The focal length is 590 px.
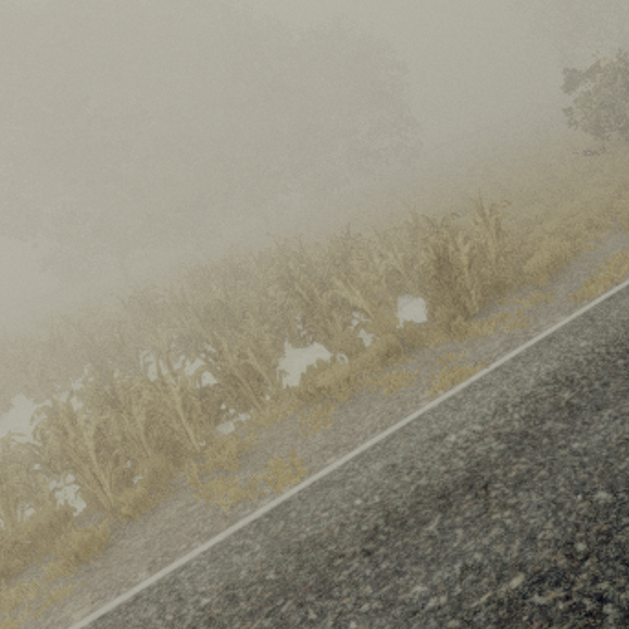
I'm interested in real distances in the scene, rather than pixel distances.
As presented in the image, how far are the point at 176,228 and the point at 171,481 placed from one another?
28.1m

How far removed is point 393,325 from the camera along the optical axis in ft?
34.5

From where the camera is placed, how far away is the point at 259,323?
43.5ft

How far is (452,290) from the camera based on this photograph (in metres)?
10.5

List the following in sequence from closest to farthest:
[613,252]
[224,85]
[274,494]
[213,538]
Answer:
[213,538] < [274,494] < [613,252] < [224,85]

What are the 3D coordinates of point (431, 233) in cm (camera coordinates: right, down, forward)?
(254, -176, 1222)

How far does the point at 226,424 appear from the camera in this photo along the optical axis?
36.8 ft

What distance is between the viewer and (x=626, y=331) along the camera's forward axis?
23.0ft

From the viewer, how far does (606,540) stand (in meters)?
4.23

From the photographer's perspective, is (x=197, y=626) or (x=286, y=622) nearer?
(x=286, y=622)

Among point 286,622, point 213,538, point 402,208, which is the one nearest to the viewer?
point 286,622

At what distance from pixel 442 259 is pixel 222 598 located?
21.3 ft

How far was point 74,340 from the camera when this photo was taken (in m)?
19.8

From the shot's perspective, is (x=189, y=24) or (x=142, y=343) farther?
(x=189, y=24)

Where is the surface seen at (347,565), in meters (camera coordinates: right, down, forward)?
(0.33, 2.13, 5.37)

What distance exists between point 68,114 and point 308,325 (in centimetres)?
2442
